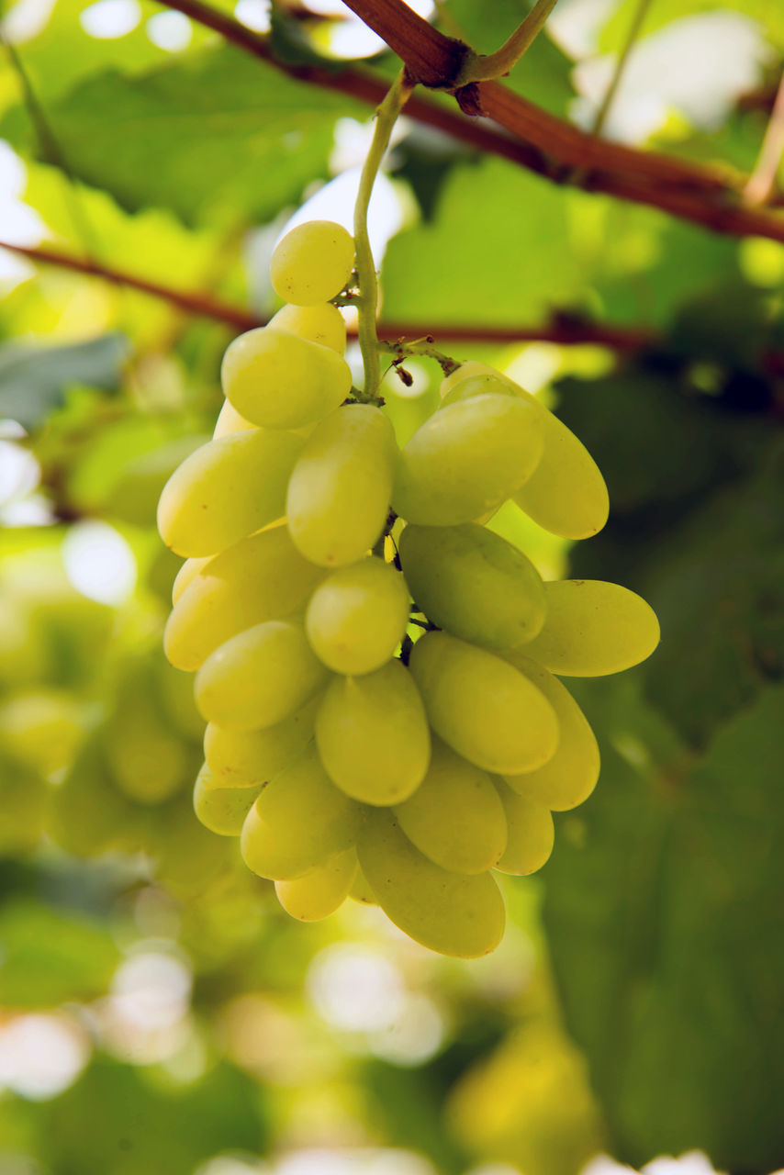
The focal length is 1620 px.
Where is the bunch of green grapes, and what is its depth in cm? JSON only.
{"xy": [382, 628], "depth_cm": 28.1}
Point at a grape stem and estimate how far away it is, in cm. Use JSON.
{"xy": [364, 238], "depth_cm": 31.8}
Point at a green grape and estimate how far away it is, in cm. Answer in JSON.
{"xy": [557, 469], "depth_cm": 30.5}
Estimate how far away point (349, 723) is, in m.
0.285
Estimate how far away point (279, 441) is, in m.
0.311
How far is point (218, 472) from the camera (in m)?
0.304
